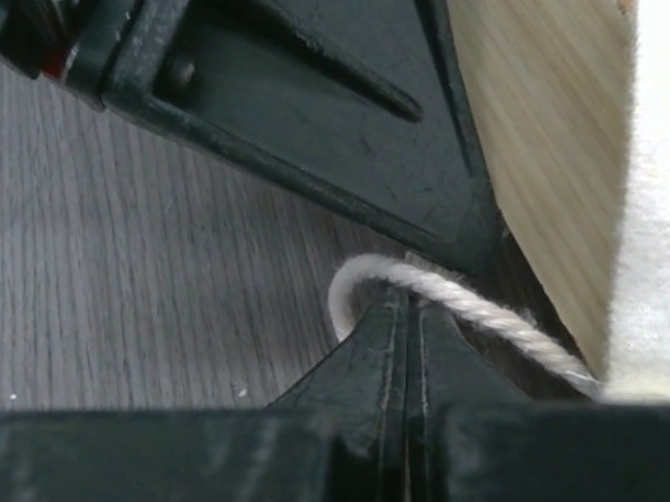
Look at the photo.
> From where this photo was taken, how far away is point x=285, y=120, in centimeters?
11.3 cm
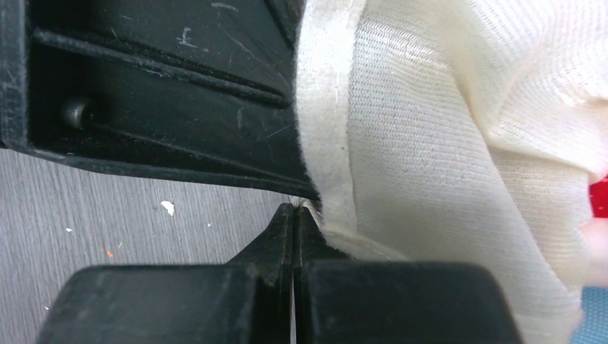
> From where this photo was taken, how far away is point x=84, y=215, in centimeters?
18.7 cm
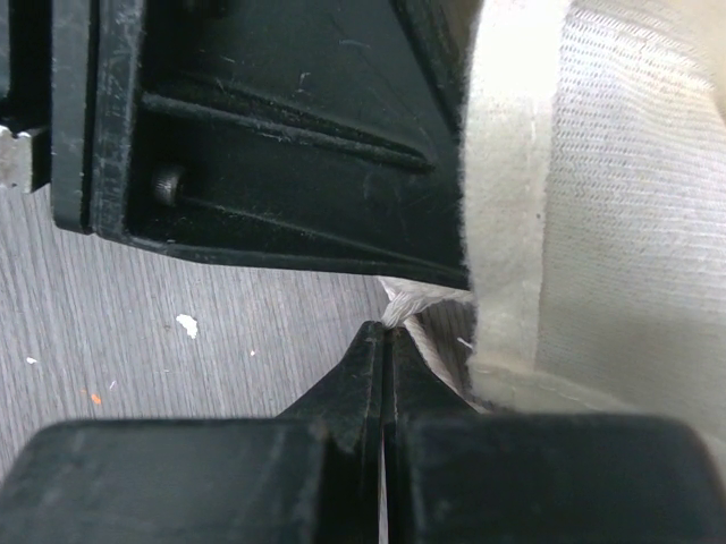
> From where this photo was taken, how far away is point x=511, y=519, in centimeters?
3.0 cm
